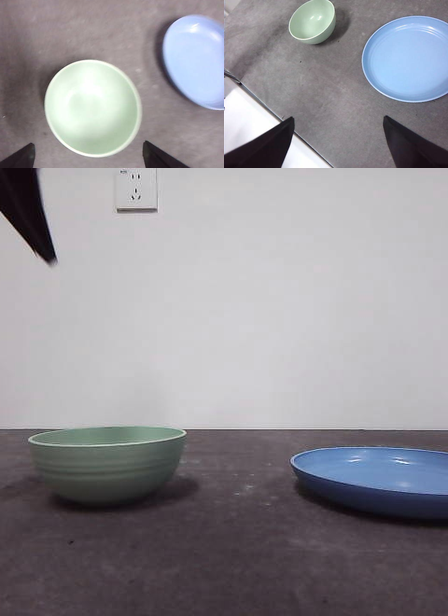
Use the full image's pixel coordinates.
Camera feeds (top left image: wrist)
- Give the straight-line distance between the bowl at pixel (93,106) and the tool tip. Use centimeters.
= 20.0
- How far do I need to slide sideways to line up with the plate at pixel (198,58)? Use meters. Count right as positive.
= 0.223
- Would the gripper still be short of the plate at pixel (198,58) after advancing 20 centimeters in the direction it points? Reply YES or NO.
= YES
